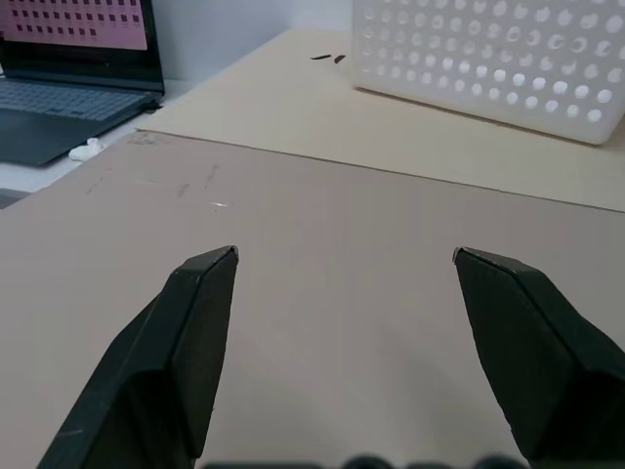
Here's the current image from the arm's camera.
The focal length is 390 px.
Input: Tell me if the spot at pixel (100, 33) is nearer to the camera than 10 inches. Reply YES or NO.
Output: NO.
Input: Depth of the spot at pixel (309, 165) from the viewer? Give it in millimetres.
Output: 275
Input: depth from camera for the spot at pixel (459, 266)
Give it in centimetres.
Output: 10.1
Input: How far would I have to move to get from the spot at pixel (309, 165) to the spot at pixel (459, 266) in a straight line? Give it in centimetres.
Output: 18.8
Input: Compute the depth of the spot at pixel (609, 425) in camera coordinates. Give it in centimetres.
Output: 6.0
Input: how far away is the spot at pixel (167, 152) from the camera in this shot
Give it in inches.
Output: 11.3
